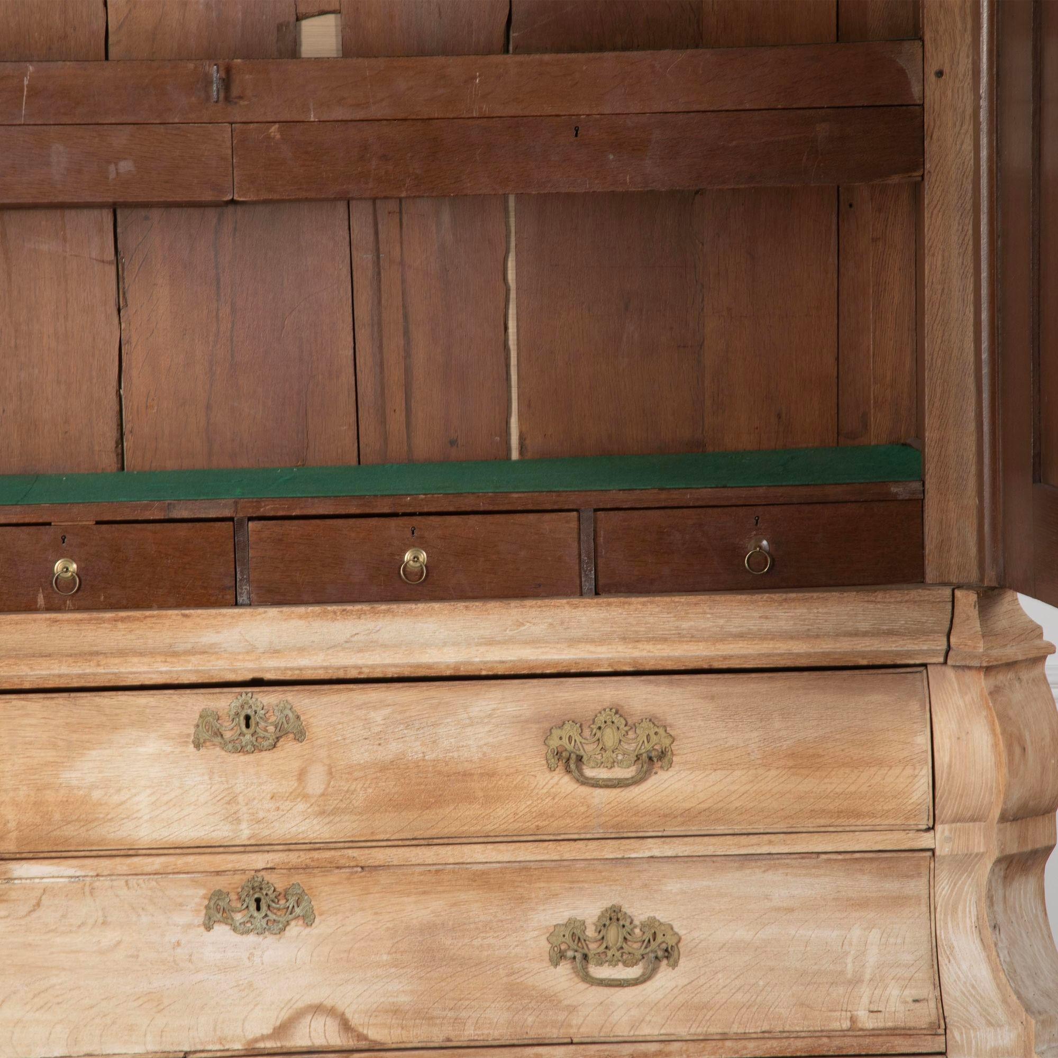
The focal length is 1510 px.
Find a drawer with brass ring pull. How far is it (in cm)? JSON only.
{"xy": [757, 547], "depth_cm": 160.7}
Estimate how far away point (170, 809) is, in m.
1.577
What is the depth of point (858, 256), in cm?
163.1
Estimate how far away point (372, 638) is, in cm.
158.3
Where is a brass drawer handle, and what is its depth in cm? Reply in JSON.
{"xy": [614, 946], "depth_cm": 157.8}
